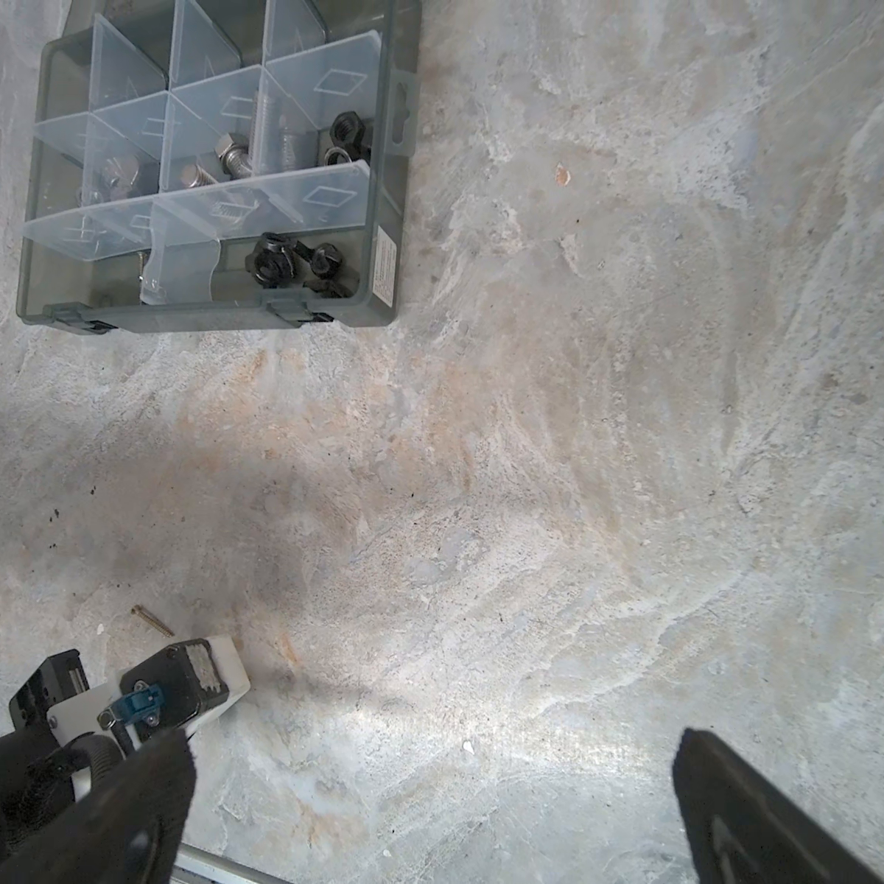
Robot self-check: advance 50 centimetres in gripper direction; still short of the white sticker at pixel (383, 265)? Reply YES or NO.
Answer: NO.
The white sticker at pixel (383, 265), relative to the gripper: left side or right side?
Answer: Left.
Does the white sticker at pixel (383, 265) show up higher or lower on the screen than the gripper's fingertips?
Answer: Higher.
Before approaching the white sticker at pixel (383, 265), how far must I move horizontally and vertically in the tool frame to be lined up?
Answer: 2.3 centimetres left, then 6.1 centimetres up.
